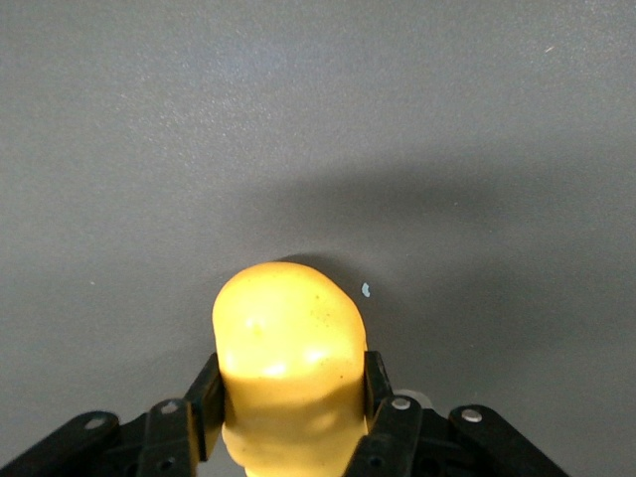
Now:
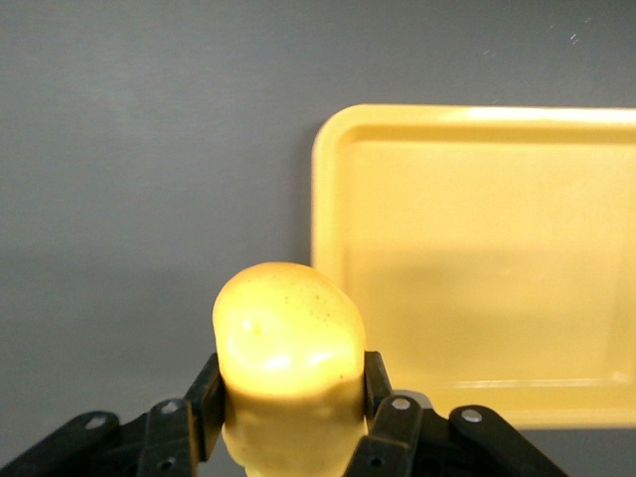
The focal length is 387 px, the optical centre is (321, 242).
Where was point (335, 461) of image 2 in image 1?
moved
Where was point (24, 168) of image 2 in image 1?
[420, 230]
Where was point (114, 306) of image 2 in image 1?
[590, 427]
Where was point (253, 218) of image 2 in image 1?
out of view
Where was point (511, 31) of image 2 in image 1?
out of view
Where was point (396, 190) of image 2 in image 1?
out of view
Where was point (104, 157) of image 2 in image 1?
[565, 174]
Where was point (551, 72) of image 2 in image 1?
out of view
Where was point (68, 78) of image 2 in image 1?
[489, 39]
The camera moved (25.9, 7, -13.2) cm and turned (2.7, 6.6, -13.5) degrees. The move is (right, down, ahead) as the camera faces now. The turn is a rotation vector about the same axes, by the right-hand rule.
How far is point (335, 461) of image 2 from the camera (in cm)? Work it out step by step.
In image 1: it moved, so can't triangulate
Estimated depth ~ 13.5 cm
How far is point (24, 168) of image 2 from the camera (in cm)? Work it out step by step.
In image 1: (420, 230)
Lens distortion: small
Corrected for the turn = (420, 230) rotated by (-2.7, -6.6, 13.5) degrees = (372, 266)
Disparity in x = 372 - 24 = 348 px
Pixels from centre = 372 - 321 = 51 px
Depth = (focal length * move right - pixels from centre * move ahead) / disparity = (387 * 25.9 - 51 * (-13.2)) / 348 = (10023.3 - (-673.2)) / 348 = 10696.5 / 348 = 30.7 cm
